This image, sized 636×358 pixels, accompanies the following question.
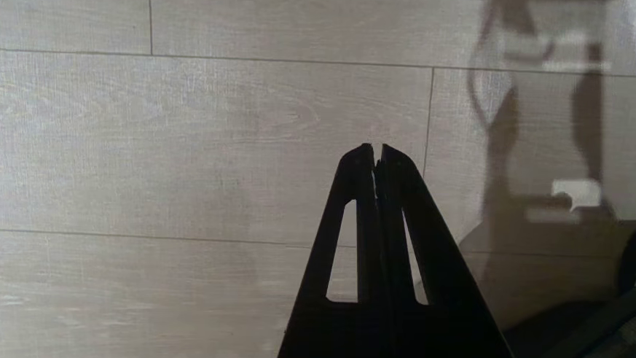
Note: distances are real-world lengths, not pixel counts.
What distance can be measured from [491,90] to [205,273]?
36.8 cm

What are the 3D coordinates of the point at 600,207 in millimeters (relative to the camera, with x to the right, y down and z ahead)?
(306, 31, 499)

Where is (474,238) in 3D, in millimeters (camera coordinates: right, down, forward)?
(173, 65, 515)

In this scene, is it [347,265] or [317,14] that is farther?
[347,265]

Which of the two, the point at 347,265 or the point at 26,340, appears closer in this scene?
the point at 347,265

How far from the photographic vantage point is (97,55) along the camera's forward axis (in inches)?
19.45

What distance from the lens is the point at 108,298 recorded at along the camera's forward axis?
556 mm

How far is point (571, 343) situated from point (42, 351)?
57.7 cm

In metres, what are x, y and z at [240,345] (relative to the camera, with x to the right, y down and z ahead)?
(-0.090, 0.195, 0.559)

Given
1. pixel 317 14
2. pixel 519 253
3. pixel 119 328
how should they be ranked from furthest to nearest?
pixel 119 328 > pixel 519 253 > pixel 317 14

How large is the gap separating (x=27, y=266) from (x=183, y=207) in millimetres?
203

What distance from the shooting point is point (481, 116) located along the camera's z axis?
1.591ft

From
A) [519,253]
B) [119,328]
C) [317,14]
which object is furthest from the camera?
[119,328]

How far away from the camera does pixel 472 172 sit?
1.636 ft

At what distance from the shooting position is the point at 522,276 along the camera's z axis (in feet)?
1.712

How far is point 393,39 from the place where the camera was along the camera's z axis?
0.473 metres

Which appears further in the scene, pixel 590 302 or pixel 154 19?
pixel 590 302

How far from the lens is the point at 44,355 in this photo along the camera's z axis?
578mm

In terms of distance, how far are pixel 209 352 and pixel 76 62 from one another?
354 millimetres

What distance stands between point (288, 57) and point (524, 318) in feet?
1.285

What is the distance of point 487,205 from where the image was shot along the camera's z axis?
0.506 m

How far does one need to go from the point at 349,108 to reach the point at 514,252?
0.242m

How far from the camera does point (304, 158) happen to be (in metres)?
0.505
